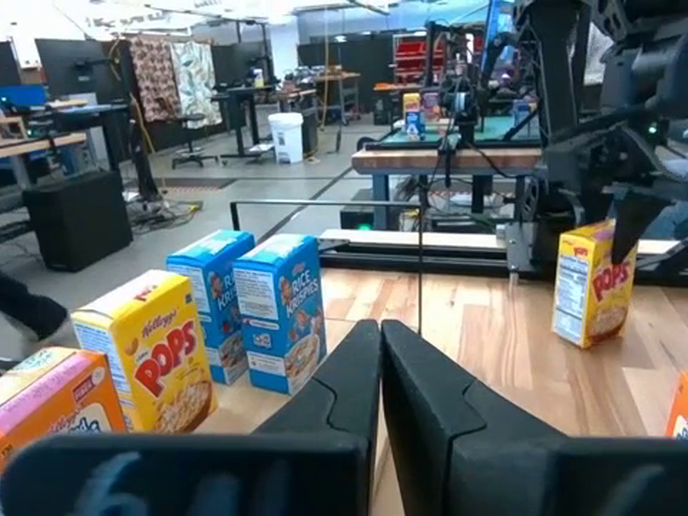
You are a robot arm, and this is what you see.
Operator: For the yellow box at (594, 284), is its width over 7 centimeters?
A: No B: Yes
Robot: B
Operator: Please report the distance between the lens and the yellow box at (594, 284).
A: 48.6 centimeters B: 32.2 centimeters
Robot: A
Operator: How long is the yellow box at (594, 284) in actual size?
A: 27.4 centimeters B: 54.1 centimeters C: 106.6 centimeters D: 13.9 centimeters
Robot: D
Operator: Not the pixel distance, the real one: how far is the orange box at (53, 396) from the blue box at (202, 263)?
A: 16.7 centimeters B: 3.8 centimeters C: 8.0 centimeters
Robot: A
